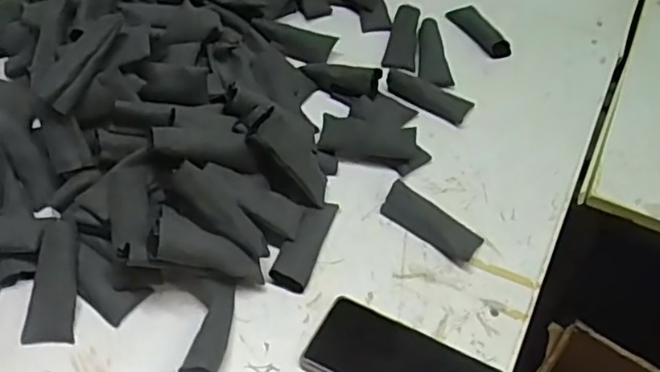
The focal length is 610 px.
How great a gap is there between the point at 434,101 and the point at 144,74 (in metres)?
0.317

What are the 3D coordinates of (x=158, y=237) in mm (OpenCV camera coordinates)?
(-139, 42, 502)

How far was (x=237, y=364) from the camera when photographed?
522 mm

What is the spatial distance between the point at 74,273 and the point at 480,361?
364mm

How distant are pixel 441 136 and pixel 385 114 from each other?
2.68 inches

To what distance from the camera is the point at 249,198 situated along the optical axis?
57.5 centimetres

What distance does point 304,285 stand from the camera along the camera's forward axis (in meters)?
0.566

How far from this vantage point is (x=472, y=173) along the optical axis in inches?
25.83

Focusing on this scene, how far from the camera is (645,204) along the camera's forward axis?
620 mm

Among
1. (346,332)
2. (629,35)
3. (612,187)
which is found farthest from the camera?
(629,35)

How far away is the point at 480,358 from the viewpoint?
0.521 m

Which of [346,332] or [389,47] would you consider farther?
[389,47]

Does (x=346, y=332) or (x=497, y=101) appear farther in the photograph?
(x=497, y=101)

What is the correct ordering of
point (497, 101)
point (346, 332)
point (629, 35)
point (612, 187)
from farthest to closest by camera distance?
point (629, 35)
point (497, 101)
point (612, 187)
point (346, 332)

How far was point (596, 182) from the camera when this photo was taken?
0.648 metres

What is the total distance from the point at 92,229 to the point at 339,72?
0.323 meters

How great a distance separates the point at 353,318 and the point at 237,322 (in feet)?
0.339

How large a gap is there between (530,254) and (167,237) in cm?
33.9

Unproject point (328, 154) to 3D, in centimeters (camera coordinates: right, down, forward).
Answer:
(-0.1, -3.4, 66.5)

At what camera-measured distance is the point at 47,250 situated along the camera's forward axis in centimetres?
54.9

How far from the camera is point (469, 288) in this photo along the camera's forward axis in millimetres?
565

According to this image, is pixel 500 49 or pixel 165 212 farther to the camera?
pixel 500 49

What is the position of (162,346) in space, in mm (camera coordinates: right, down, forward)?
(-144, 138, 531)
